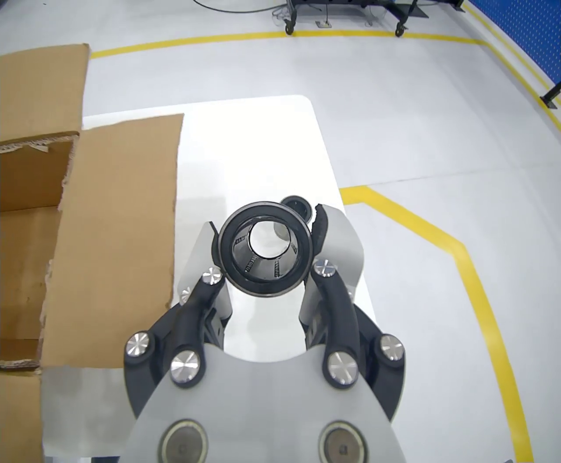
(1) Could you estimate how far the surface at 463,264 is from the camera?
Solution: Around 95.9 centimetres.
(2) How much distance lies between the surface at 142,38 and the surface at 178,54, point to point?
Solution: Around 40.4 centimetres.
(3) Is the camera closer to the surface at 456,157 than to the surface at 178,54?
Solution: Yes.
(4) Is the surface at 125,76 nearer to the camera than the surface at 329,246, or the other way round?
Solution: The surface at 329,246.
